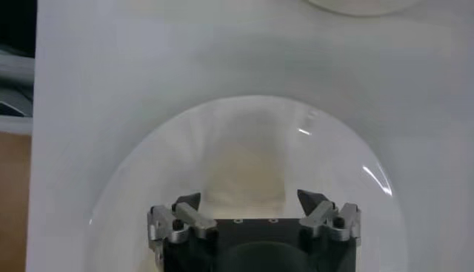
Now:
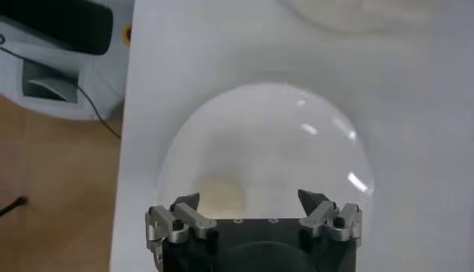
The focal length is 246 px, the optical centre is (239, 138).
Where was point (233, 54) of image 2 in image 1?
[196, 53]
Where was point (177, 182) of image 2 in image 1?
[118, 249]
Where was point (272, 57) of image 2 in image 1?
[253, 54]
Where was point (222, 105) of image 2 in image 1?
[180, 130]
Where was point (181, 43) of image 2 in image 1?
[116, 40]
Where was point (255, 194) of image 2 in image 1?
hidden
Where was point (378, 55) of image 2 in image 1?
[400, 45]
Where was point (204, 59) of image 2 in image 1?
[152, 63]
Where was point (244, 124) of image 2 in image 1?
[216, 155]
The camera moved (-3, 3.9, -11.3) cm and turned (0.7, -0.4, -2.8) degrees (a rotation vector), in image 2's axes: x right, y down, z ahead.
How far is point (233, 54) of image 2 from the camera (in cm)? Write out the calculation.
In image 1: (196, 53)
Lens distortion: small
Corrected for the turn = (196, 53) rotated by (-0.7, 0.4, 2.8) degrees = (202, 55)
Parallax in x = 202 − 233 = -31 px
Pixels from centre = 202 − 239 = -37 px
Depth = (focal length × move right − pixels from centre × move ahead) / parallax = (246 × (-3) − (-37) × (-11.3)) / (-31) = (-738 − 418.1) / (-31) = -1156.1 / (-31) = 37.3 cm
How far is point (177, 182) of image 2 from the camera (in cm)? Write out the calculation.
In image 1: (118, 249)
Lens distortion: small
Corrected for the turn = (118, 249) rotated by (-0.7, 0.4, 2.8) degrees = (114, 246)
Parallax in y = 246 − 182 = 64 px
Pixels from centre = 246 − 138 = 108 px
Depth = (focal length × move down − pixels from centre × move ahead) / parallax = (246 × 3.9 − 108 × (-11.3)) / 64 = (959.4 − (-1220.4)) / 64 = 2179.8 / 64 = 34.1 cm
